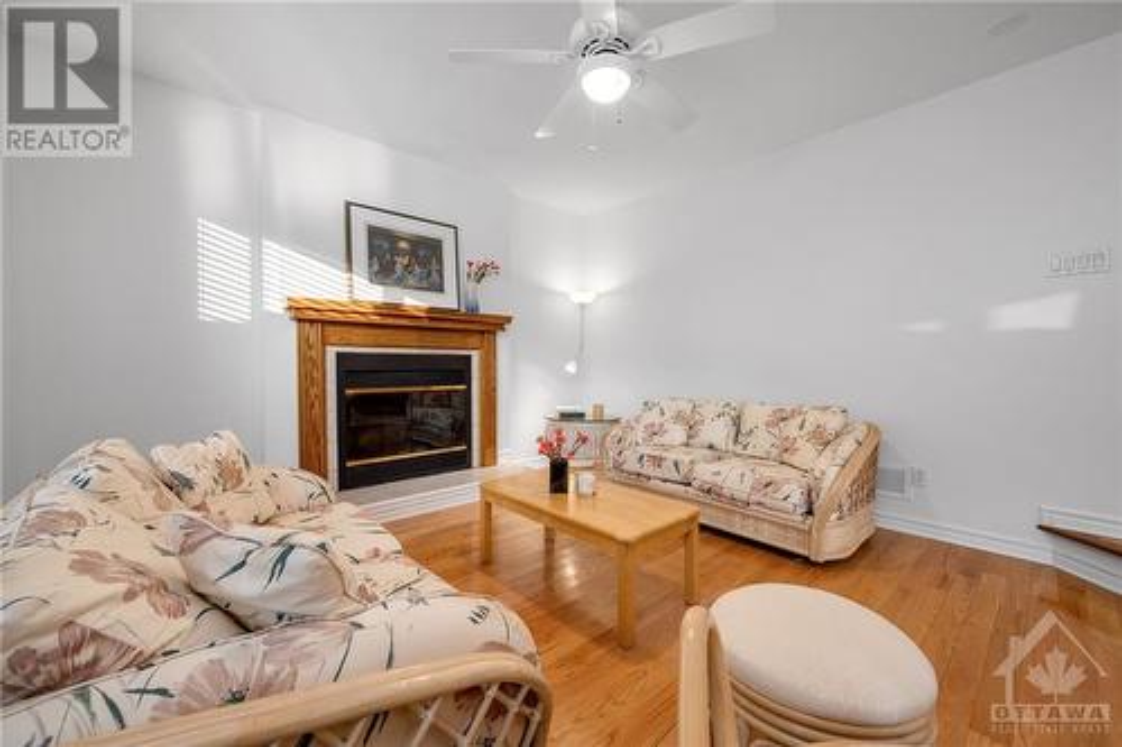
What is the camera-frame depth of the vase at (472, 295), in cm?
390.1
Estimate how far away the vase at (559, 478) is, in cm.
238.3
